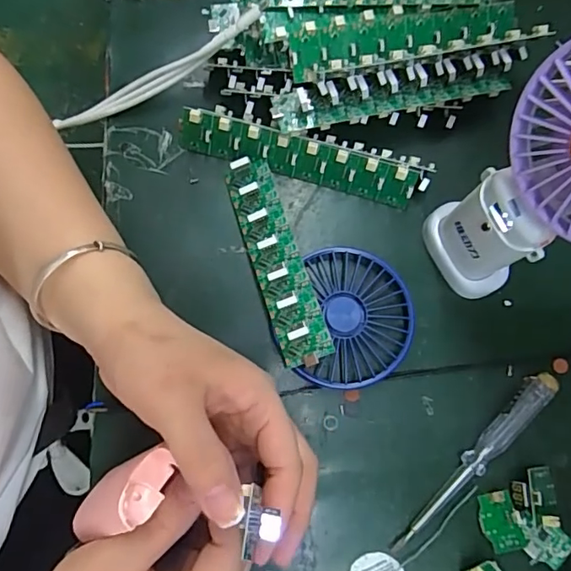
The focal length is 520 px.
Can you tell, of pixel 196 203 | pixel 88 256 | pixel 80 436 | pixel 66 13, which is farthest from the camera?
pixel 66 13

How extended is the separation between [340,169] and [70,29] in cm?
110.0

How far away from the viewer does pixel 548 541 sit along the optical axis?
30.2 centimetres

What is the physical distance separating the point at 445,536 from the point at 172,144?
0.299 metres

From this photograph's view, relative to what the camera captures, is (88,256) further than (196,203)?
No

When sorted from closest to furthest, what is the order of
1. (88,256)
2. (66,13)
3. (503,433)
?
(88,256), (503,433), (66,13)

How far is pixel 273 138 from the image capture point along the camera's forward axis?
1.094 feet

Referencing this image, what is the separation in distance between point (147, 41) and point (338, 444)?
30.5 cm

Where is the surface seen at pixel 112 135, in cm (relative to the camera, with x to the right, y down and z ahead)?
(-11.9, -10.3, 35.3)

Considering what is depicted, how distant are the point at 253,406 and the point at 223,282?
4.01 inches

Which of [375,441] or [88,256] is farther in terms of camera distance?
[375,441]

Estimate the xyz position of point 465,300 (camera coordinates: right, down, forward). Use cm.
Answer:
(11.7, 1.0, 34.1)

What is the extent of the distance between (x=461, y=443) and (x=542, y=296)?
11.0 centimetres

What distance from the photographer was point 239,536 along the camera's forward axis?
24.0cm

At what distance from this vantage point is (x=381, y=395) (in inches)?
12.85

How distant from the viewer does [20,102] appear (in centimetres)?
32.1

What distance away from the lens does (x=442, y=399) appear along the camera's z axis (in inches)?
12.84

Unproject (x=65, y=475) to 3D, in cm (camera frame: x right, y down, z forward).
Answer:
(-15.8, 13.6, 37.7)

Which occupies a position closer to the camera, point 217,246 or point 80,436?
point 217,246

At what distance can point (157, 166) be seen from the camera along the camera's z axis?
0.350 metres

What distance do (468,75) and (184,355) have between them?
25.4 cm

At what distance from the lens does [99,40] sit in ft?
3.738

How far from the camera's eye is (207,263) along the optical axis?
33.7cm
